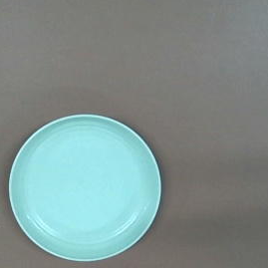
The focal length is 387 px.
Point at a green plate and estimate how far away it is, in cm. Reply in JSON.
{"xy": [85, 188], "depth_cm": 52.5}
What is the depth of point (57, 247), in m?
0.534
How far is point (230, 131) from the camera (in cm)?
51.4
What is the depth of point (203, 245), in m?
0.553
